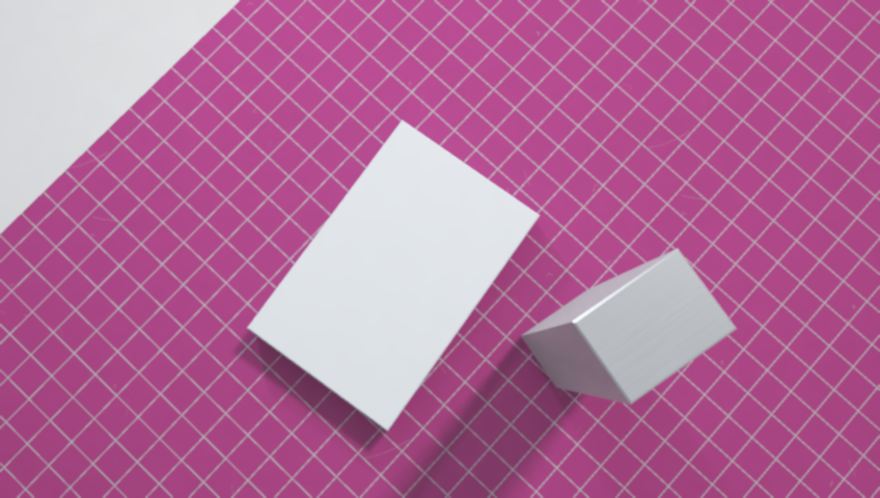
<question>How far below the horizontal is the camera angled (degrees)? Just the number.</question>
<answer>82</answer>
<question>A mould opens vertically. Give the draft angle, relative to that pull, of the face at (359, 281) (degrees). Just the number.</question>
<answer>90</answer>
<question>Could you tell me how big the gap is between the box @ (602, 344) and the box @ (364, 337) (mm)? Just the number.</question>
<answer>33</answer>
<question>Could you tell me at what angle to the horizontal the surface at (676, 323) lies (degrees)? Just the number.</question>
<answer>0</answer>
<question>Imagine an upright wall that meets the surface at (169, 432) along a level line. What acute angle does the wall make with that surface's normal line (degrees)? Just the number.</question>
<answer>0</answer>
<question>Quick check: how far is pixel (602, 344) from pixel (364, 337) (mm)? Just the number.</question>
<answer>193</answer>
